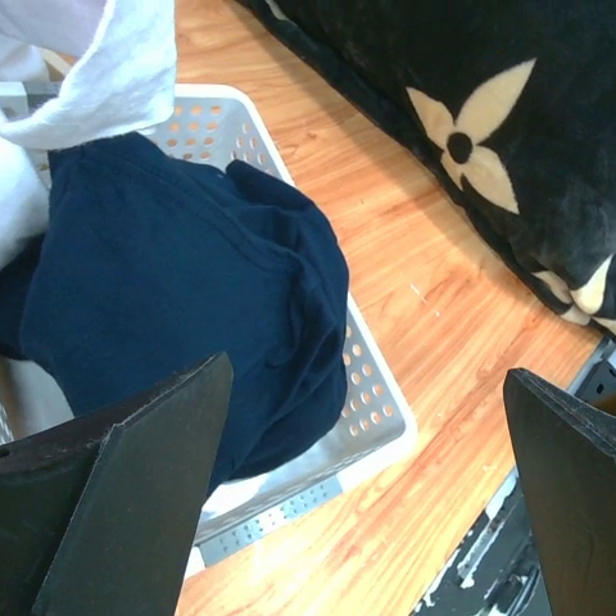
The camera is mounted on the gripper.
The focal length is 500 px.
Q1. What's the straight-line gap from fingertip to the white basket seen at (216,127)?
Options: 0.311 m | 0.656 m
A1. 0.311 m

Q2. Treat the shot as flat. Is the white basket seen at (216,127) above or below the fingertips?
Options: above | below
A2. above

